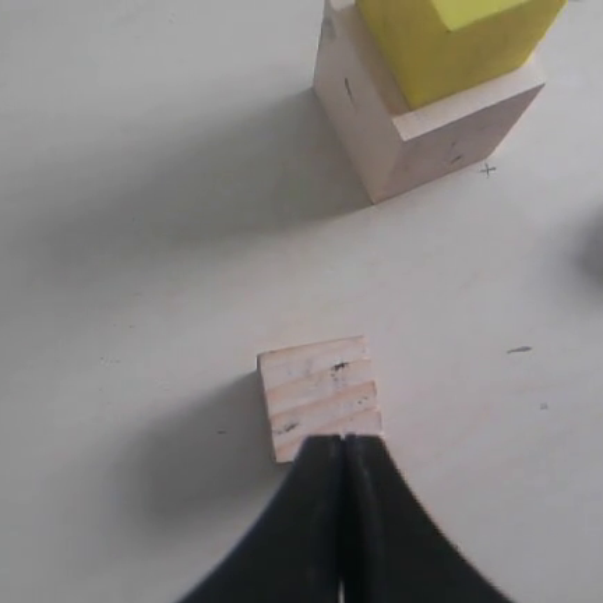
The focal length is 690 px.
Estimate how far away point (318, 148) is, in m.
0.386
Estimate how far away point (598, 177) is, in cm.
40.4
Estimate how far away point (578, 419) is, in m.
0.367
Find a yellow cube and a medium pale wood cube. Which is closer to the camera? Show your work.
Yellow cube: at (443, 48), depth: about 26.9 cm
Medium pale wood cube: at (318, 384), depth: about 30.5 cm
Depths: 26.9 < 30.5
Closer: yellow cube
